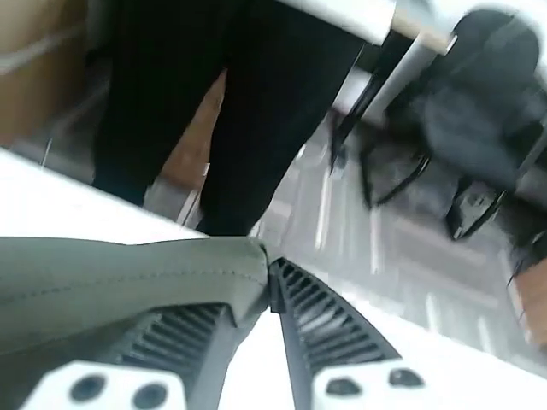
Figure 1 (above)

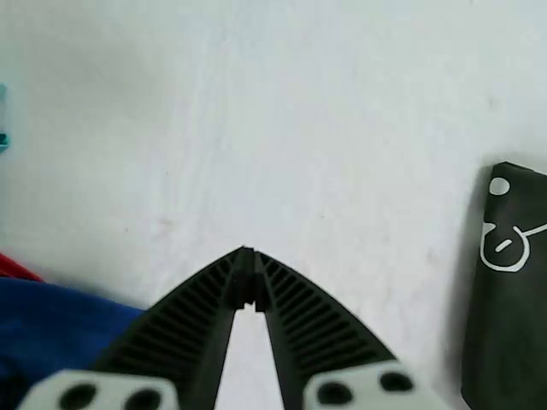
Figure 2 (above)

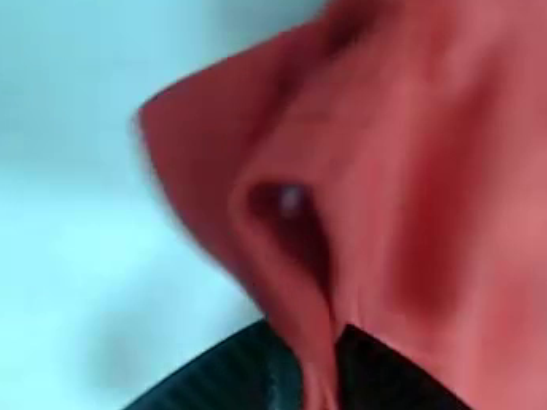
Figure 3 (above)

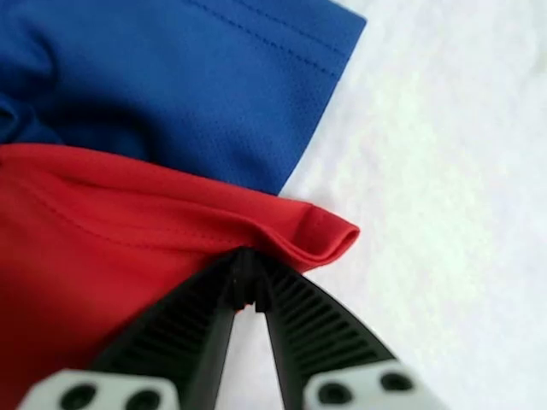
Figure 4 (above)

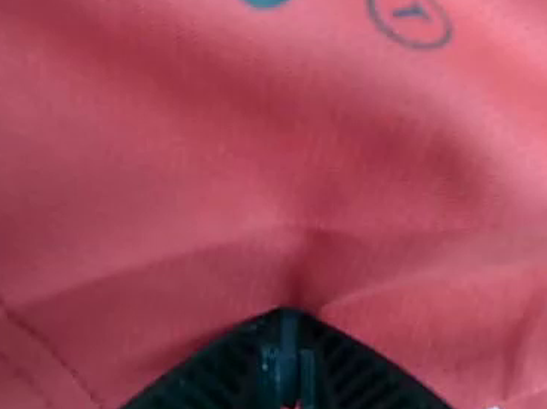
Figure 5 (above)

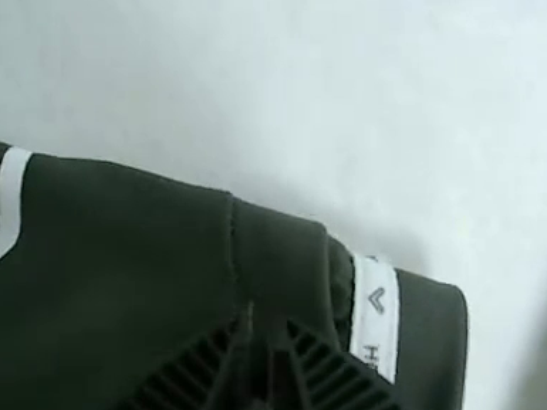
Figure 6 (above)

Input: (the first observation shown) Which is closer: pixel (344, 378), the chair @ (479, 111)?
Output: Pixel (344, 378) is nearer.
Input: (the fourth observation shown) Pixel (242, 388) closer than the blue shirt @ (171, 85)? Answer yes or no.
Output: no
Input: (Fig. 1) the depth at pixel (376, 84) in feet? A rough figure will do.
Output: It's 5 ft away.
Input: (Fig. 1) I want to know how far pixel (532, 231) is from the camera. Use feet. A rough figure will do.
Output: I'd estimate 6 ft.
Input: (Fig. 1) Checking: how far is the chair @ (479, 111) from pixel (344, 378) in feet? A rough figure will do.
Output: It's about 6 ft.
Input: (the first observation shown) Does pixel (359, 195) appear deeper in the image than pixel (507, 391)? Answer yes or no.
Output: yes
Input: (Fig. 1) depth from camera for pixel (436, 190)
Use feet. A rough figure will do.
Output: Somewhere near 6 ft.
